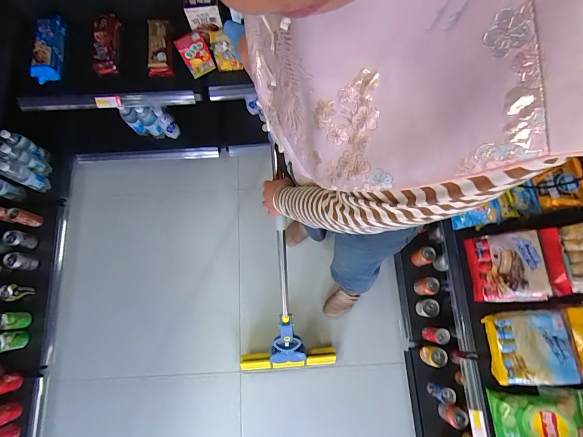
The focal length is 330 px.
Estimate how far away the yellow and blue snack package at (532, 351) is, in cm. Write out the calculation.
Edges: (480, 322), (582, 322)
True span ≈ 28.4 cm
Apparent span = 582 - 480 = 102 px
Depth = focal length · true span / apparent span = 330 · 28.4 / 102 = 91.9 cm
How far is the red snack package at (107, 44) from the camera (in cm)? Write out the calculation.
Edges: (107, 14), (107, 75)
True span ≈ 22.1 cm
Apparent span = 75 - 14 = 61 px
Depth = focal length · true span / apparent span = 330 · 22.1 / 61 = 119.6 cm
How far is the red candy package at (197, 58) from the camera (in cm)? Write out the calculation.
Edges: (185, 34), (207, 74)
True span ≈ 15.9 cm
Apparent span = √((207 - 185)² + (74 - 34)²) = 46 px
Depth = focal length · true span / apparent span = 330 · 15.9 / 46 = 114.1 cm
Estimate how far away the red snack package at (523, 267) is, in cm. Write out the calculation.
Edges: (470, 273), (582, 259)
True span ≈ 32.8 cm
Apparent span = √((582 - 470)² + (273 - 259)²) = 113 px
Depth = focal length · true span / apparent span = 330 · 32.8 / 113 = 95.8 cm
